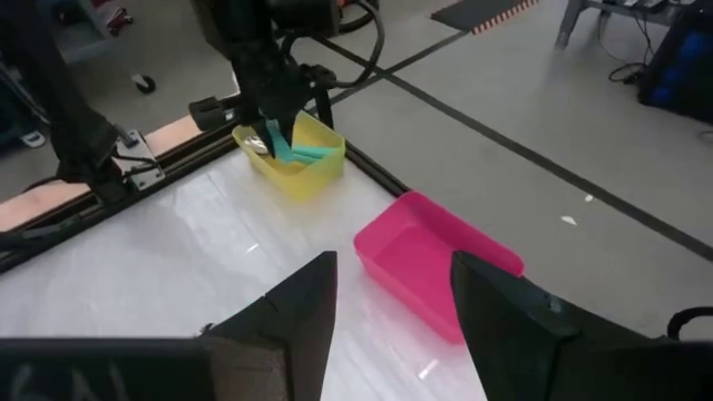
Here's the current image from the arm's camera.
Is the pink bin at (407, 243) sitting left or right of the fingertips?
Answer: right
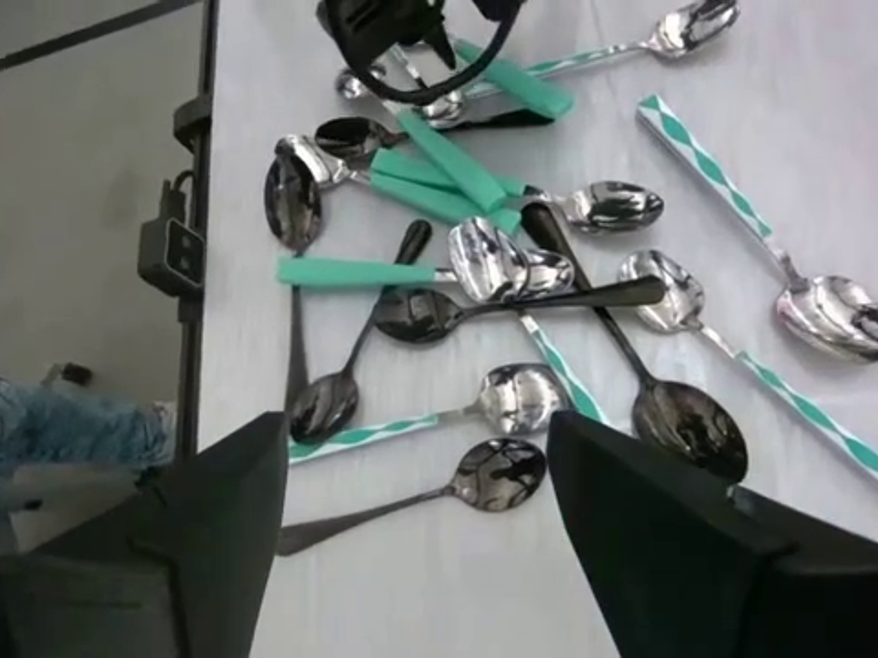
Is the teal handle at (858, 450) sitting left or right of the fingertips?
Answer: right
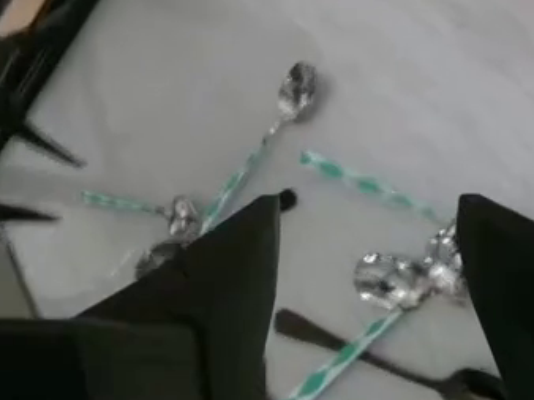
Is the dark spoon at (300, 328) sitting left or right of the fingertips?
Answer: left
